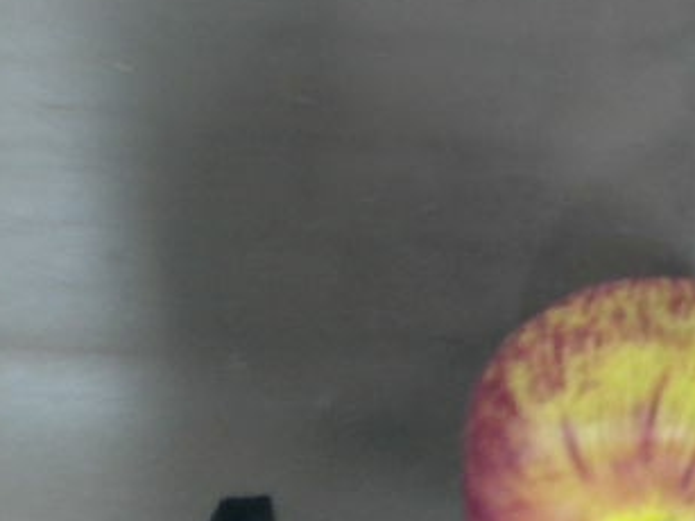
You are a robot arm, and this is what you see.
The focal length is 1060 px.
Input: So how far is point (395,180) from point (524,336)?
A: 0.05 m
B: 0.09 m
C: 0.16 m
Output: A: 0.05 m
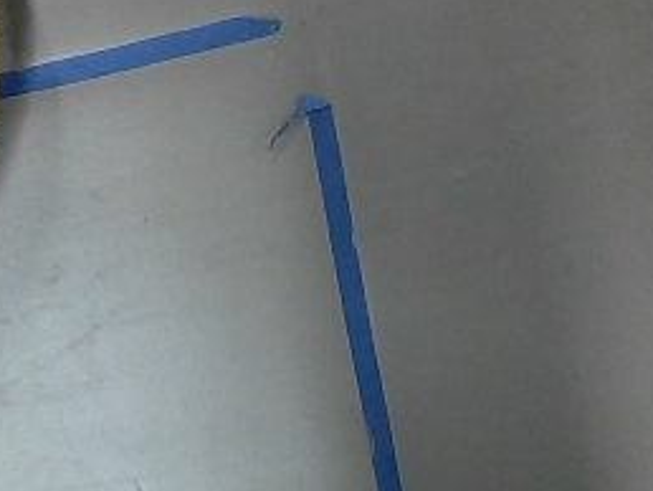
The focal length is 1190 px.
Input: So how far is point (317,269) from point (16,406)?
A: 0.14 m
B: 0.27 m
Output: A: 0.14 m
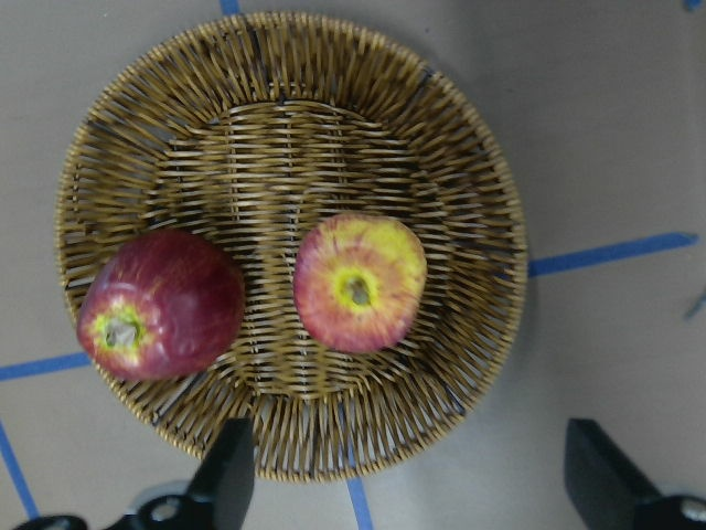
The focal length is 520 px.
Input: So how far is point (349,428) from point (39,416)?
A: 0.35 m
B: 0.22 m
Output: B: 0.22 m
